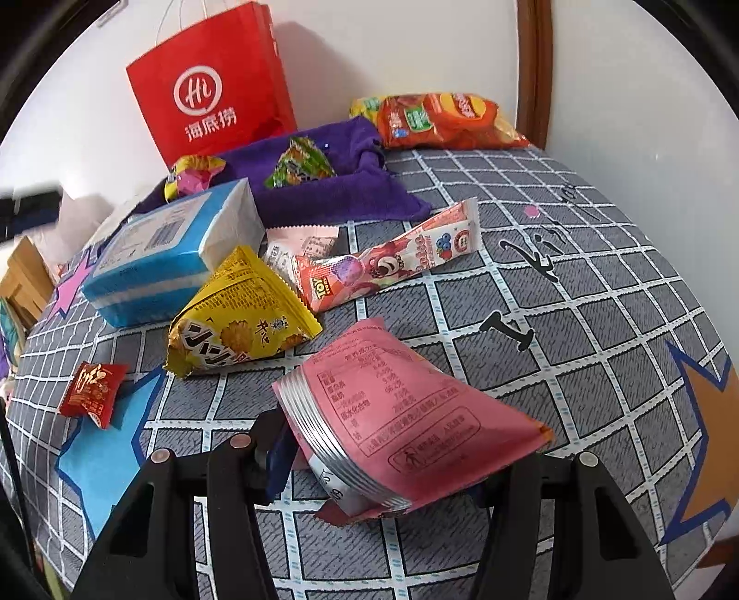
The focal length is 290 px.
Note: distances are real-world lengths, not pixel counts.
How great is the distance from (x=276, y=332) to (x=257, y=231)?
110 millimetres

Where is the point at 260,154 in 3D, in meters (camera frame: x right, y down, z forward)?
(-0.164, -0.227, 0.335)

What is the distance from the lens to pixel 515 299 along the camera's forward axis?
0.495 feet

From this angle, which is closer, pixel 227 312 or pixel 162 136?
pixel 227 312

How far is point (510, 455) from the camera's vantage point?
2.38 inches

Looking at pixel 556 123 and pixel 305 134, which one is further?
pixel 556 123

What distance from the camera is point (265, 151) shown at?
33.4 centimetres

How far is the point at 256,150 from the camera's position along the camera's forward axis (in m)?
0.335

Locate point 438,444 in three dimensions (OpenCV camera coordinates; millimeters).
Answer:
(15, 32, 62)

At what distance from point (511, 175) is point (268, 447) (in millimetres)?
324

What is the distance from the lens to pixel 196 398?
132mm

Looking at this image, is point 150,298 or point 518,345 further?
point 150,298

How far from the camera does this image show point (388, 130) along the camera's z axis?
0.291 metres

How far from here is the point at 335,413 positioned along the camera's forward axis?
2.82 inches

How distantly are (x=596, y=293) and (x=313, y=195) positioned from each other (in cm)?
21.7

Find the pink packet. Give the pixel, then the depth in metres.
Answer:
(407, 416), 0.067 metres

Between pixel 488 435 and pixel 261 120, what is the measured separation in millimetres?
461

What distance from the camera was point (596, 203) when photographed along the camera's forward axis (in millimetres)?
220
